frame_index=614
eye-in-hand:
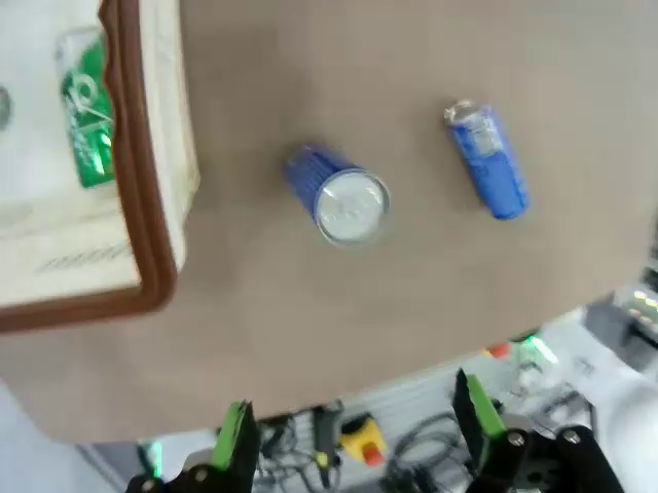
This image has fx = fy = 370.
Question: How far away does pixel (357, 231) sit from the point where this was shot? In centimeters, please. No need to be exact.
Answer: Roughly 26 cm.

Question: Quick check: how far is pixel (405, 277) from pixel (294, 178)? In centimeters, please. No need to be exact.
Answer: Roughly 23 cm.

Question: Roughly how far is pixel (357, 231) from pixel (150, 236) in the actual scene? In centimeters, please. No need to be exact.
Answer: Roughly 16 cm.

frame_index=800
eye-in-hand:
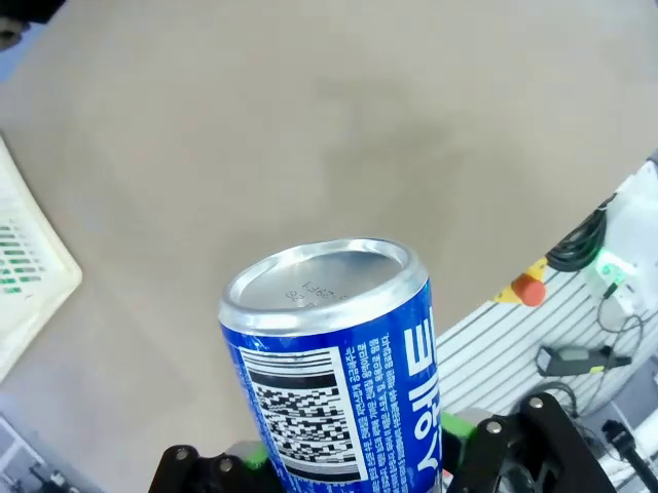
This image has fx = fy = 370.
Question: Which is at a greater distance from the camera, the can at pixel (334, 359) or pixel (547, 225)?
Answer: Pixel (547, 225).

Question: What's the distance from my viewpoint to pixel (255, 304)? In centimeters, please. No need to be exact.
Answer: Roughly 9 cm.

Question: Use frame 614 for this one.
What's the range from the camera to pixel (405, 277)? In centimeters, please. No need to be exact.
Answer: Roughly 48 cm.

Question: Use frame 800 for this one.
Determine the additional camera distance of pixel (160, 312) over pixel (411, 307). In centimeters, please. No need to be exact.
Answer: Roughly 31 cm.

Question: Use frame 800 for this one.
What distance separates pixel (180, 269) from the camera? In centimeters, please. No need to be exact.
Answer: Roughly 38 cm.

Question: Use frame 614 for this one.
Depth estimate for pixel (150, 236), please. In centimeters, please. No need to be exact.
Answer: Roughly 12 cm.

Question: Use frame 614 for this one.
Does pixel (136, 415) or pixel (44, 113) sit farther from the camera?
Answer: Pixel (136, 415).

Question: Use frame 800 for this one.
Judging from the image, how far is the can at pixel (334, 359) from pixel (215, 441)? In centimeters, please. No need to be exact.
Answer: Roughly 46 cm.

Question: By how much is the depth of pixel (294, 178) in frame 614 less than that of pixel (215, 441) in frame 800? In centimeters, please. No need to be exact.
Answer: 14 cm.

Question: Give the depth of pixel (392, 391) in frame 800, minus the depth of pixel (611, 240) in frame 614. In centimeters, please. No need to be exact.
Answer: -52 cm.

